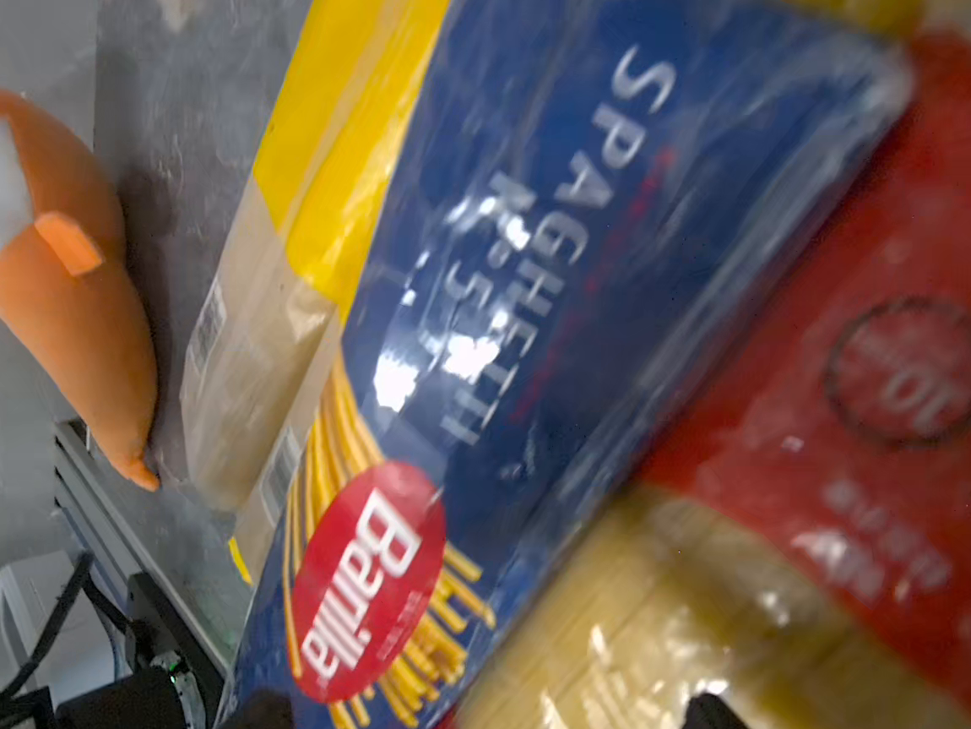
Is the orange plush toy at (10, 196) left or right of the robot hand?
Left.

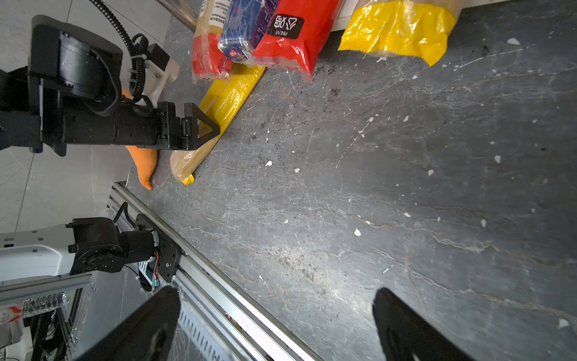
Is the red-ended packet at (291, 44) left or right of the robot hand?
Right.

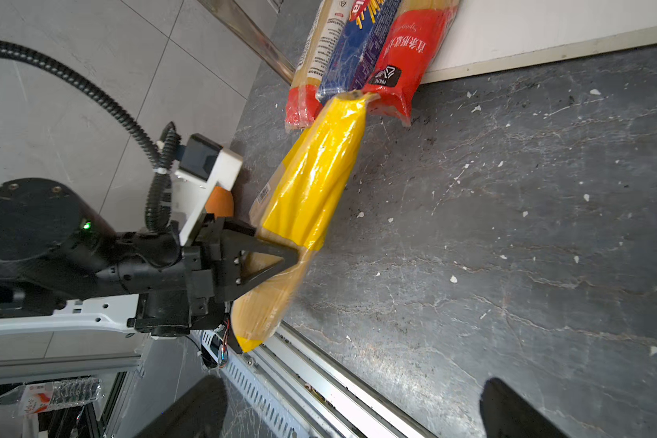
Is the red-ended packet at (425, 17) left or right of the robot hand?
Right.

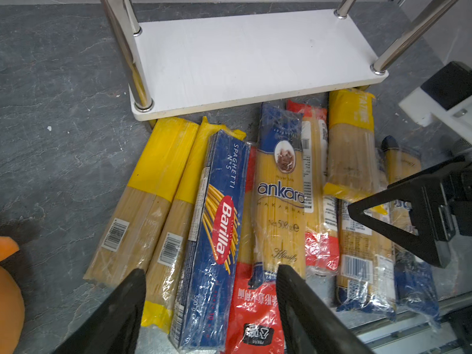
Is the Barilla spaghetti box at (199, 325) left or right of the robot hand?
Left.

